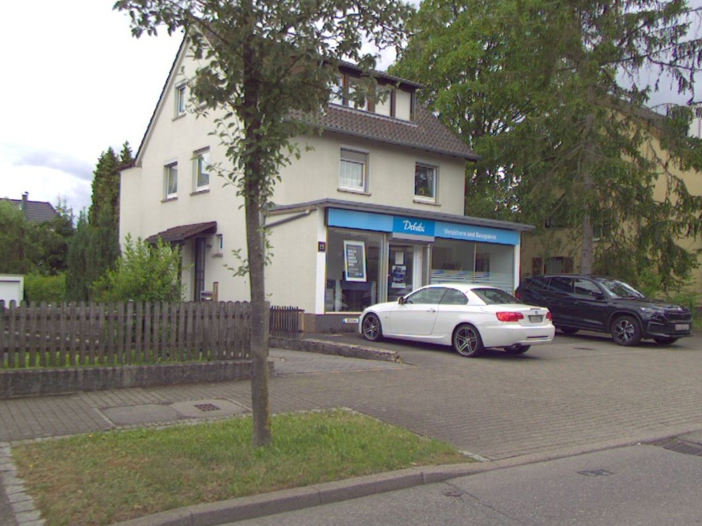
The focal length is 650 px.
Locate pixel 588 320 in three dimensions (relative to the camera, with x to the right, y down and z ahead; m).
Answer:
(6.05, 1.44, 17.24)

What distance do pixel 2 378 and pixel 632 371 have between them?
32.6 feet

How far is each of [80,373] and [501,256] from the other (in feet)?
52.4

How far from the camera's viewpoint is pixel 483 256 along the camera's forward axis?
22.1 m

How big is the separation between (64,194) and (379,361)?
3838cm

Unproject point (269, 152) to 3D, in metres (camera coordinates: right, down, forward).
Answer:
(-0.72, -0.93, 5.67)

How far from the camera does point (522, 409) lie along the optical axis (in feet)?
26.8

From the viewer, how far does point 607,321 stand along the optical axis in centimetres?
1674

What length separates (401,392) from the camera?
8833mm

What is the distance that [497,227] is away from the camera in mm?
20472

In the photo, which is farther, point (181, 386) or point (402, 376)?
point (402, 376)

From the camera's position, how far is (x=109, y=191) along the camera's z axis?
29.6 metres

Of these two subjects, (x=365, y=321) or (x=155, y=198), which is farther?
(x=155, y=198)

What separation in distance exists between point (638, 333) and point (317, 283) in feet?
25.5

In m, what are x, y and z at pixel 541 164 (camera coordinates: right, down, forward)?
(6.33, -3.17, 22.49)

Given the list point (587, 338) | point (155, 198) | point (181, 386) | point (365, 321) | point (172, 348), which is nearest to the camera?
point (181, 386)

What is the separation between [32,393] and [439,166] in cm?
1726

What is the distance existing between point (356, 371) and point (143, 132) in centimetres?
1682

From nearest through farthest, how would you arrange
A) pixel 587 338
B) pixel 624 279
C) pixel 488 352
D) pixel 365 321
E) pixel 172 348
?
pixel 172 348, pixel 488 352, pixel 365 321, pixel 587 338, pixel 624 279

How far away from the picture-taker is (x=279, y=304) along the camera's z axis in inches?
576

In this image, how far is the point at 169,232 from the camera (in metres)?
19.3

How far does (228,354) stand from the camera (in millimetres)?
9932

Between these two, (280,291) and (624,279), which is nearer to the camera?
(280,291)
